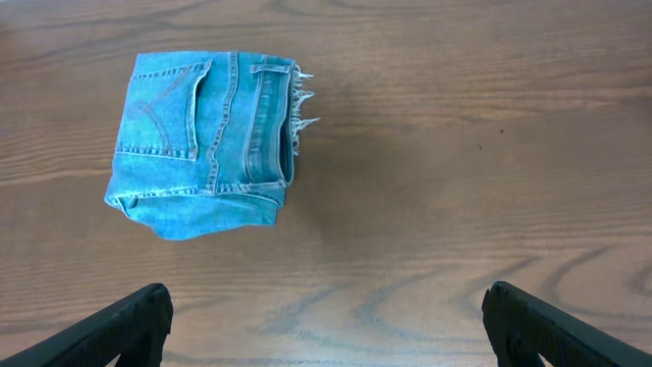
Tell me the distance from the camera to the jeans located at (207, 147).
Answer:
0.392 m
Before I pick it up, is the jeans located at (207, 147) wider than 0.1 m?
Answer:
yes
